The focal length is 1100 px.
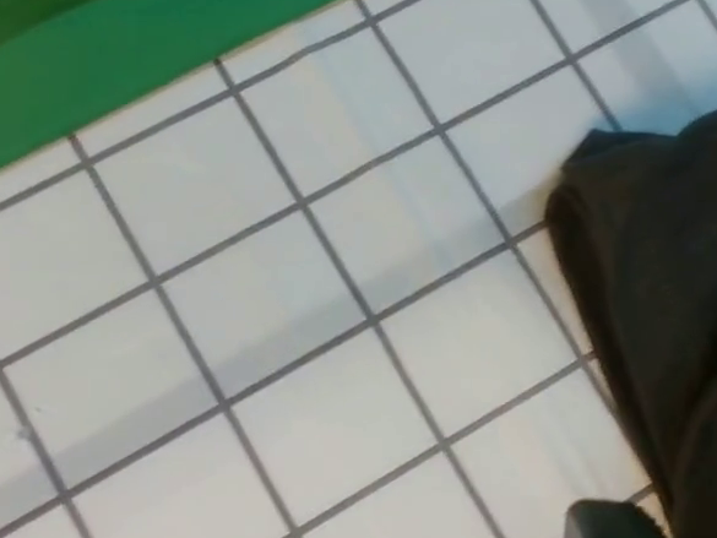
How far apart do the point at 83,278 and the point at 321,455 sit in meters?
0.082

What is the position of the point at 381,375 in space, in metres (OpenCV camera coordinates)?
(0.006, 0.030, 0.309)

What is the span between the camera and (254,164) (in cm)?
32.1

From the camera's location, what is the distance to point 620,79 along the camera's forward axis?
348mm

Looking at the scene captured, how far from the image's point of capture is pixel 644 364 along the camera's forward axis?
30.6 centimetres

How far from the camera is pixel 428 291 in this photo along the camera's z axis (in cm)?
31.7

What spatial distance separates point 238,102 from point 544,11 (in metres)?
0.101

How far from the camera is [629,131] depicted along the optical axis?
34.1 cm

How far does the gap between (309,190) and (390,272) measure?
3.4 cm

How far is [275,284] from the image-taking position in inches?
12.29

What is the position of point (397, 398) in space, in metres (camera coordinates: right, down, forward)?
(0.011, 0.036, 0.307)

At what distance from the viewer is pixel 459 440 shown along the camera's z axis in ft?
1.005

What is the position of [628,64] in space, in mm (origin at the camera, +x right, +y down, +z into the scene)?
(84, -64, 350)

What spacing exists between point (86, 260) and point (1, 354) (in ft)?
0.113

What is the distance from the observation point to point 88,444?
29.2 centimetres

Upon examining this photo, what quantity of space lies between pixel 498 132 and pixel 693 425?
4.05 inches

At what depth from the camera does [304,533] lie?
11.54 inches
